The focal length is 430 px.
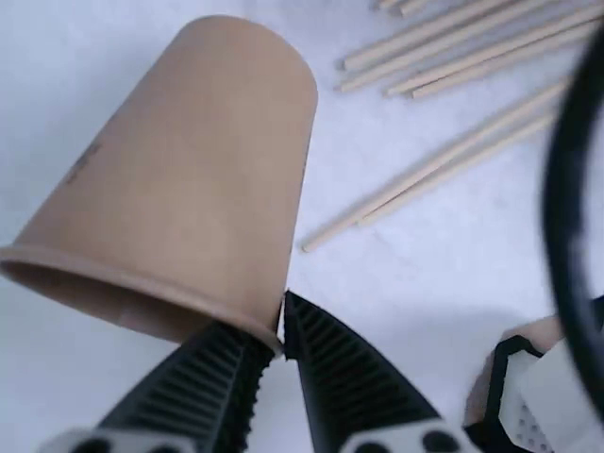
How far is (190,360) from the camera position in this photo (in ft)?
0.31

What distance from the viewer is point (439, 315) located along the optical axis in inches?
9.28

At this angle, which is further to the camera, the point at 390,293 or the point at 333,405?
the point at 390,293

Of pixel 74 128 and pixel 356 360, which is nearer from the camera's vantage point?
pixel 356 360

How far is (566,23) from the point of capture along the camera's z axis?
0.577ft

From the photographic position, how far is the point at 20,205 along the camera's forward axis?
0.21m

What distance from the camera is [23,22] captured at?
179 mm

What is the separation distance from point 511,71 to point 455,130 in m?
0.03

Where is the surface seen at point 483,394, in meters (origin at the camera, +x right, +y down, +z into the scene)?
(0.116, 0.105, 0.260)

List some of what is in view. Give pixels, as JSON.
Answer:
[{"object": "paper cup", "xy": [180, 180]}]

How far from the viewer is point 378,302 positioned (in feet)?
0.76

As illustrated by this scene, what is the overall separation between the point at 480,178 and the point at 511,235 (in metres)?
0.04

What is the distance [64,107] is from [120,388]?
0.17 m

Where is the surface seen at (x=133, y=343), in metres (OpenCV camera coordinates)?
(-0.090, 0.070, 0.245)

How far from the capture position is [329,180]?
0.20 metres

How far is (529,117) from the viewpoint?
193 millimetres

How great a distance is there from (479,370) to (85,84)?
25.6 centimetres

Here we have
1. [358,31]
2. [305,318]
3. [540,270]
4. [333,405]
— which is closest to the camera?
[333,405]
